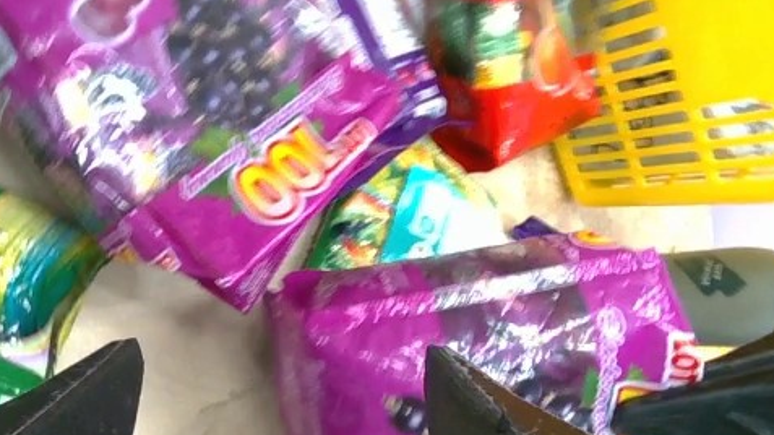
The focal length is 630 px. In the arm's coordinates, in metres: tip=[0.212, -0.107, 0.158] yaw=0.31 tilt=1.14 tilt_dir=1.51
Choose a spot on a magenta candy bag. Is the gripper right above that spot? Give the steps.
Magenta candy bag: pixel (137, 26)
Where the gripper would land: (131, 355)
Offset right in the image ≈ -0.007 m
Offset up in the image ≈ 0.116 m
Image right, in the arm's axes = (cos(yaw), sin(yaw)) = (cos(0.31), sin(0.31)) = (0.952, 0.305)
Image up, in the arm's axes = (-sin(yaw), cos(yaw)) = (-0.305, 0.952)
Move = offset right · image right + offset up · image up = -0.007 · (0.952, 0.305) + 0.116 · (-0.305, 0.952) = (-0.042, 0.108) m
Target = tip + move = (0.212, -0.107) + (-0.042, 0.108) = (0.170, 0.001) m
Length of the move = √((-0.042)² + 0.108²) = 0.116 m
Lined up (within 0.02 m)? 0.116 ≥ 0.02, so no
